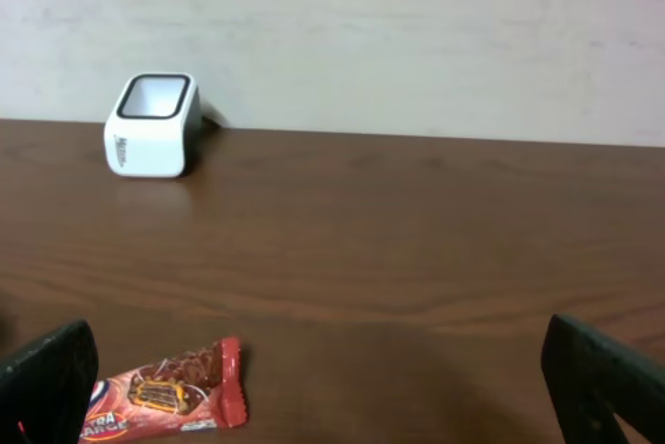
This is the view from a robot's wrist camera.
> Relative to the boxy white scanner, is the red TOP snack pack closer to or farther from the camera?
closer
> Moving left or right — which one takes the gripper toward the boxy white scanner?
left
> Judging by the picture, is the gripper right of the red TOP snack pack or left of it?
right
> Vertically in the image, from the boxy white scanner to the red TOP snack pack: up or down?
down
